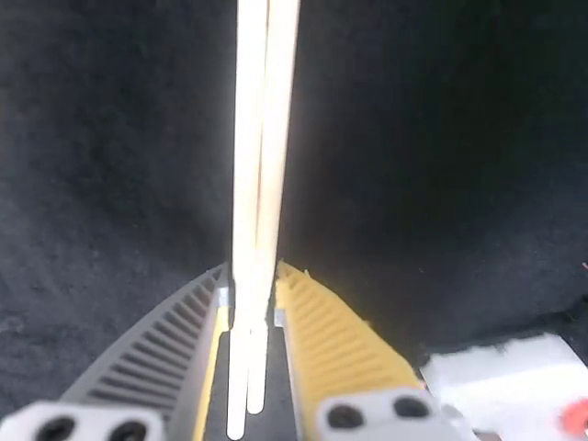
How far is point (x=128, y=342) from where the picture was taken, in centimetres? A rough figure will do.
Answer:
9 centimetres
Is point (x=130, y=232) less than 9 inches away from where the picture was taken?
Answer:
Yep
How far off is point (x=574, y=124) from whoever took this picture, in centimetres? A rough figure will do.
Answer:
11 centimetres
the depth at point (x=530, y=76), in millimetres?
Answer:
107 millimetres
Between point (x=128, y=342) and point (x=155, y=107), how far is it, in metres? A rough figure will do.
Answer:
0.05 metres
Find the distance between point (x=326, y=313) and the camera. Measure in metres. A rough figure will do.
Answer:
0.11 metres
